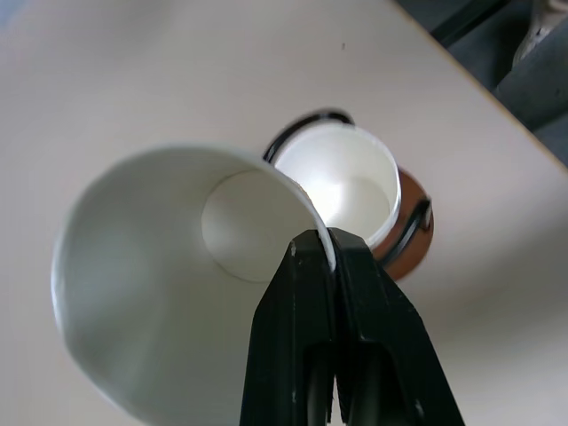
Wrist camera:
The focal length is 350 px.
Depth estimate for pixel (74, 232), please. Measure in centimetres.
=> Around 7.8 cm.
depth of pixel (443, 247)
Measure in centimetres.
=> Looks like 25.5 cm.
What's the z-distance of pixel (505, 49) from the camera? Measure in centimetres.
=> 86.7 cm or so.
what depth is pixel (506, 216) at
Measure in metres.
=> Somewhere near 0.247 m.
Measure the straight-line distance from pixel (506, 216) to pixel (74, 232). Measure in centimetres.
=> Around 26.6 cm, point to point.
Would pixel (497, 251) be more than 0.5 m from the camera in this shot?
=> No.
